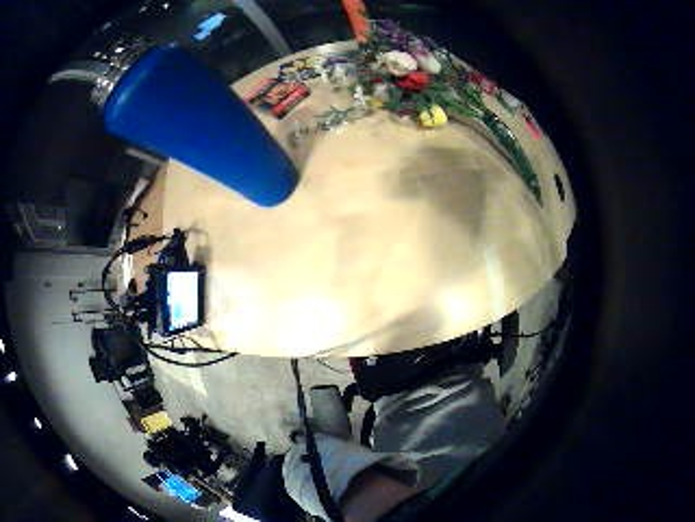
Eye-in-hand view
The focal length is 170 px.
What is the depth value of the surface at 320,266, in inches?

Estimated at 10.3 inches.

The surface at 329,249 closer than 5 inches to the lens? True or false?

False.

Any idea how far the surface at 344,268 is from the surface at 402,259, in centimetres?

The distance is about 8.7 centimetres.

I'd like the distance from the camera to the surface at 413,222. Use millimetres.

It's roughly 207 millimetres from the lens.

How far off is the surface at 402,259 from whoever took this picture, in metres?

I'd say 0.216 metres.

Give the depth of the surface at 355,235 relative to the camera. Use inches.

9.5 inches or so.

